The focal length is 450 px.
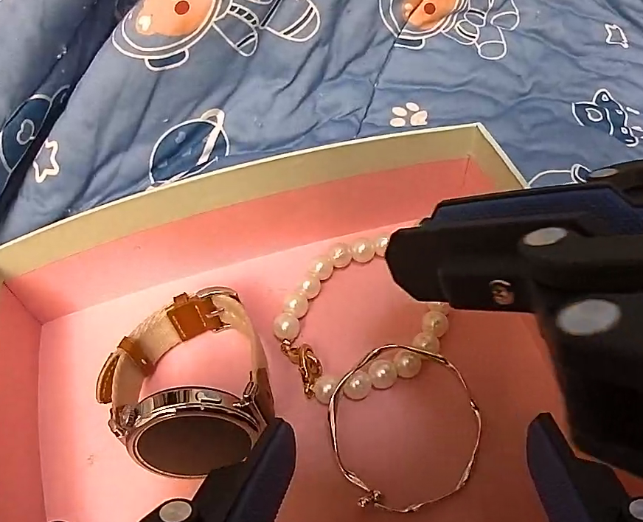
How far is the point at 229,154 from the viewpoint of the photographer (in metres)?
0.229

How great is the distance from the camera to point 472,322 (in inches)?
6.33

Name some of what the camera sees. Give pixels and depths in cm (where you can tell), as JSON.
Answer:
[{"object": "thin gold bangle", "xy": [406, 436]}, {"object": "tan strap", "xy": [153, 340], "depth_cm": 15.4}, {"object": "pearl bracelet", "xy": [333, 264]}]

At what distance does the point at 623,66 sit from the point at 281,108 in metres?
0.252

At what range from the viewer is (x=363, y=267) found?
0.179 m

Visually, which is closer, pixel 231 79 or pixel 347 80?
pixel 231 79

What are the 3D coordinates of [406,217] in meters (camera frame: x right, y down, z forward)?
(0.036, -0.019, 0.189)

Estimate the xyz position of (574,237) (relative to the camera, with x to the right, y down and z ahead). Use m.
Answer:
(0.039, -0.004, 0.062)

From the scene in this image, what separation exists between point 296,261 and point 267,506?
107mm

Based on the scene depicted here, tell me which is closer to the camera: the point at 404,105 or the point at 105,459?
the point at 105,459

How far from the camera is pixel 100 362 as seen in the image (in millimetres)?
161

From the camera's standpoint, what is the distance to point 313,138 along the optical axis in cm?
23.1

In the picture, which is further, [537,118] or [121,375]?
[537,118]

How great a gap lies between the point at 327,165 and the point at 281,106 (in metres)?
0.089

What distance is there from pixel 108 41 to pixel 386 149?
15.7 cm

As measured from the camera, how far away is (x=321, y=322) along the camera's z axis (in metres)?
0.165

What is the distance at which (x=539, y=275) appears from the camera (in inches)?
2.39

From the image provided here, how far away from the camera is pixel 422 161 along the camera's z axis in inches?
6.60
